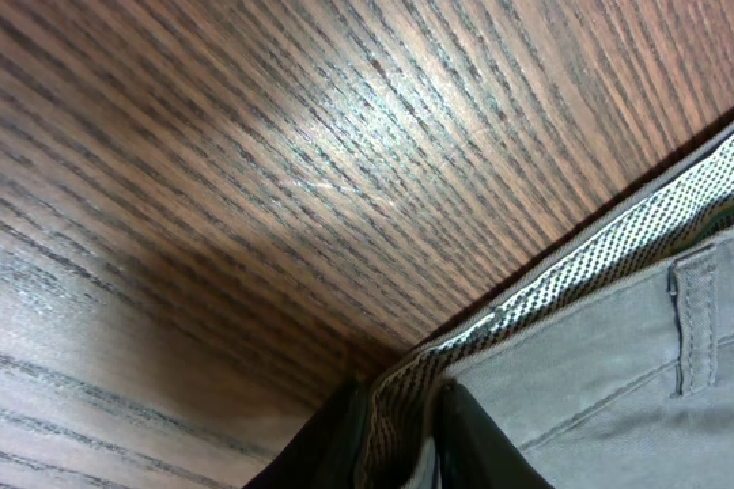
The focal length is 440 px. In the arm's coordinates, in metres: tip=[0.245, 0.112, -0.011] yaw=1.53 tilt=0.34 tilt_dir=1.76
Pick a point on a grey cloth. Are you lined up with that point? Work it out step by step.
Grey cloth: at (663, 389)
Where the gripper would land: (395, 391)
Error right in the picture ≈ 0.084 m
Error up in the picture ≈ -0.021 m
Picture right, in the arm's axes = (cos(yaw), sin(yaw)) = (cos(1.53), sin(1.53)) = (0.041, 0.999)
Picture up, in the arm's axes = (-sin(yaw), cos(yaw)) = (-0.999, 0.041)
Move = error right * picture right + error up * picture up = 0.084 * (0.041, 0.999) + (-0.021) * (-0.999, 0.041) = (0.024, 0.083) m
Goal = tip + move = (0.245, 0.112) + (0.024, 0.083) = (0.269, 0.195) m
Length of the move = sqrt(0.024^2 + 0.083^2) = 0.086 m
Lined up (within 0.02 m)? 0.086 >= 0.02, so no
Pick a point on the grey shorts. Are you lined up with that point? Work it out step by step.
Grey shorts: at (644, 364)
Where the gripper would land: (395, 391)
Error right in the picture ≈ 0.073 m
Error up in the picture ≈ -0.010 m (measured parallel to the ground, though from here the point appears above the landing spot)
Picture right, in the arm's axes = (cos(yaw), sin(yaw)) = (cos(1.53), sin(1.53)) = (0.041, 0.999)
Picture up, in the arm's axes = (-sin(yaw), cos(yaw)) = (-0.999, 0.041)
Move = error right * picture right + error up * picture up = 0.073 * (0.041, 0.999) + (-0.010) * (-0.999, 0.041) = (0.013, 0.073) m
Goal = tip + move = (0.245, 0.112) + (0.013, 0.073) = (0.258, 0.185) m
Length of the move = sqrt(0.013^2 + 0.073^2) = 0.074 m
Lined up (within 0.02 m)? 0.074 >= 0.02, so no
